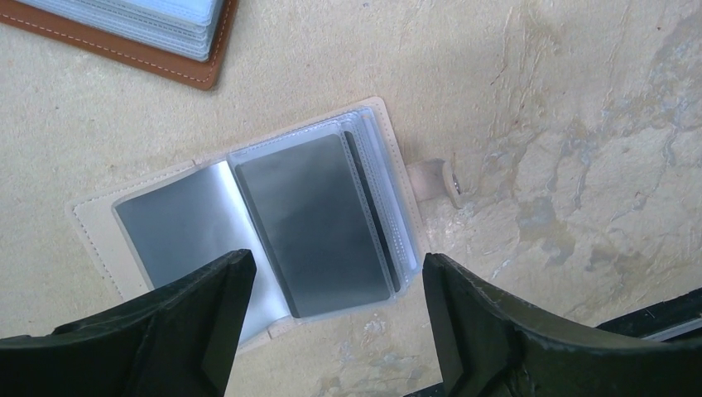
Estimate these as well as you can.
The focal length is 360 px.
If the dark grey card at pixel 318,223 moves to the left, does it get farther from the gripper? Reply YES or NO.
YES
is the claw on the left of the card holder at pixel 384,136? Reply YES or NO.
YES
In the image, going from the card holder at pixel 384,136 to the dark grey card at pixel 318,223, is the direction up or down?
down
